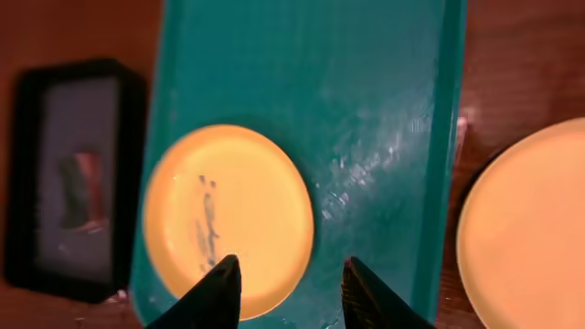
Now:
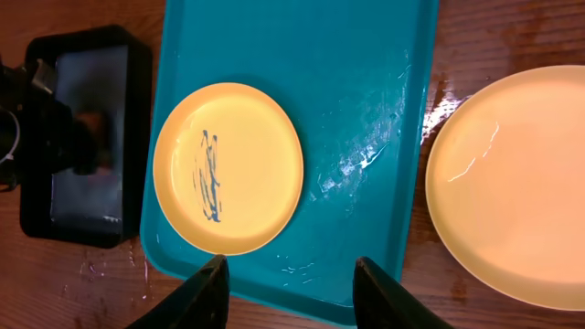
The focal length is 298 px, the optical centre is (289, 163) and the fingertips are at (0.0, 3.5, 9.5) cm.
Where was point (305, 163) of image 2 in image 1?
[315, 215]
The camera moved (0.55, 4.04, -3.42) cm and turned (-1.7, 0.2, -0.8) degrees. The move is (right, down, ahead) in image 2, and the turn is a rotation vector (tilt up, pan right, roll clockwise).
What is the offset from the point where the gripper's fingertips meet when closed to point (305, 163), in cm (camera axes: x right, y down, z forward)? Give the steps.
In image 1: (315, 215)
Lens distortion: small
With the camera's turn undone = (315, 215) rotated by (1.7, -0.2, 0.8) degrees = (313, 206)
Shift in y = 206 - 163 = 43 px
Pixels from centre = 206 - 163 = 43 px
Depth = (focal length * move down - pixels from centre * move ahead) / shift = (298 * 4.04 - 43 * (-3.42)) / 43 = (1203.92 - (-147.06)) / 43 = 1350.98 / 43 = 31.4 cm
Right of the camera = (x - centre x) * depth / focal length = (305 - 289) * 31.4 / 298 = 1.7 cm
Down from the camera = (y - centre y) * depth / focal length = (163 - 163) * 31.4 / 298 = 0.0 cm
Offset = (right, down, depth) - fingertips = (1.7, 0.0, 31.4) - (0.0, 3.5, 9.5) = (1.7, -3.5, 21.9) cm
If I closed now, would that point be between the fingertips? no
